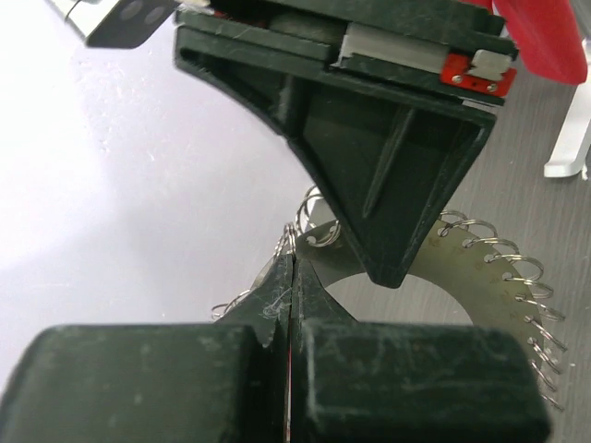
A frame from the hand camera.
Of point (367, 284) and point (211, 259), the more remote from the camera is point (211, 259).
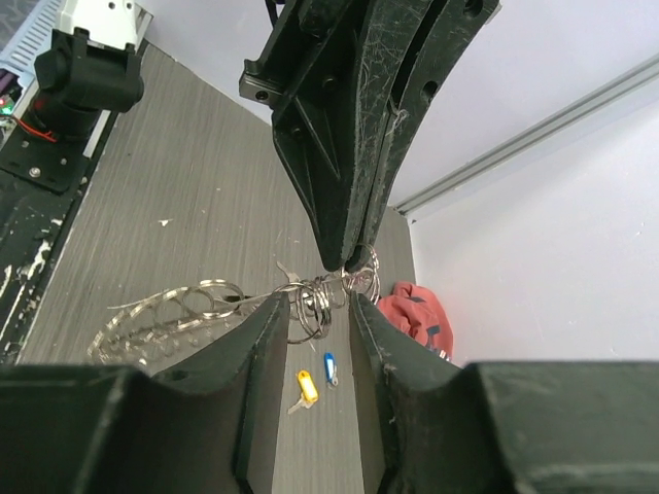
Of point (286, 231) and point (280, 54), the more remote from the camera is point (286, 231).
